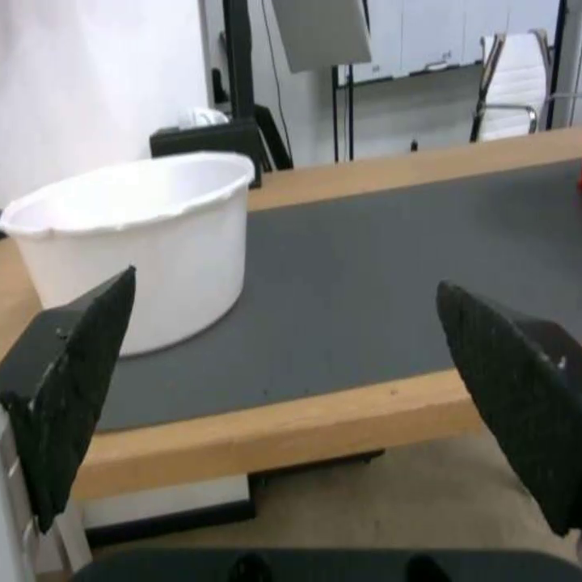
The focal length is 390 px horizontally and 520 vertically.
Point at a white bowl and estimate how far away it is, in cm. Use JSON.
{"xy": [166, 217], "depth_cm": 27.5}
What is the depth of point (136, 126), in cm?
82.6
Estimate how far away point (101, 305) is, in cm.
10.3
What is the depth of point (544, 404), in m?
0.082
